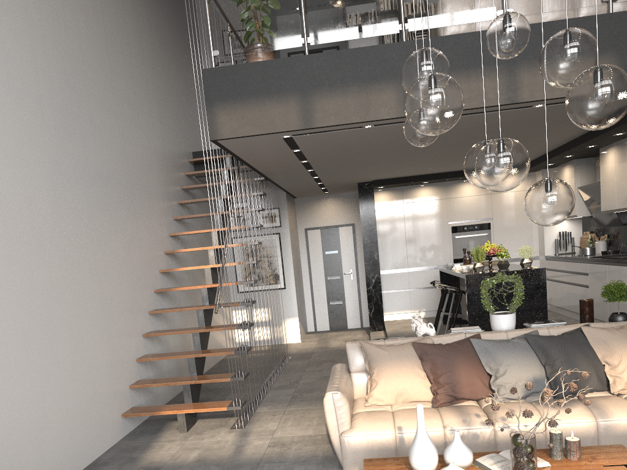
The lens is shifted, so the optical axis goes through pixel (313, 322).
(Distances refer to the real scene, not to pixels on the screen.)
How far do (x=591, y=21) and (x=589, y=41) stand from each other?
8.61 feet

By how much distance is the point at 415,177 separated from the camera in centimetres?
872

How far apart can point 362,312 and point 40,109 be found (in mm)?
7264

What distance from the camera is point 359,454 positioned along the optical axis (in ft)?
11.9

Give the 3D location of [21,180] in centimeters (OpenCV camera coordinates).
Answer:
(-214, -104, 394)

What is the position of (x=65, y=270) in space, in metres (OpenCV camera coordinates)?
(-2.04, -0.43, 4.42)

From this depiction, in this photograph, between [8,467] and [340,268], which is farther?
[340,268]

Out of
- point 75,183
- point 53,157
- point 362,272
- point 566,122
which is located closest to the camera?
point 53,157

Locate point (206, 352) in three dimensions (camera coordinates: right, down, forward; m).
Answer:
(-1.11, 0.32, 5.54)

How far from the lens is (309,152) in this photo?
577 centimetres

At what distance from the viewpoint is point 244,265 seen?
9.49 meters

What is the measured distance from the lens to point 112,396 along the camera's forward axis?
502cm

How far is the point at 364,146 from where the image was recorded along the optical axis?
573 cm

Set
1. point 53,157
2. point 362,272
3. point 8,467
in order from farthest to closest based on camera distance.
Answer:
point 362,272 → point 53,157 → point 8,467

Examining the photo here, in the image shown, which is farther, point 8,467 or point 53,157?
point 53,157

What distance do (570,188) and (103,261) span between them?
13.3 feet

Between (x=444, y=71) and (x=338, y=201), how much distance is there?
26.7 feet

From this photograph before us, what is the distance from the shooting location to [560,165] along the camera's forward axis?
27.3 ft

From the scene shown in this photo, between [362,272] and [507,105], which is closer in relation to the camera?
[507,105]

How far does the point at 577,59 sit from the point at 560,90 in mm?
2459

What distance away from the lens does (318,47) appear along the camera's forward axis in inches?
394

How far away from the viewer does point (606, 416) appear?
3.49 metres

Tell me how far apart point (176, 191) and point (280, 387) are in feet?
9.98
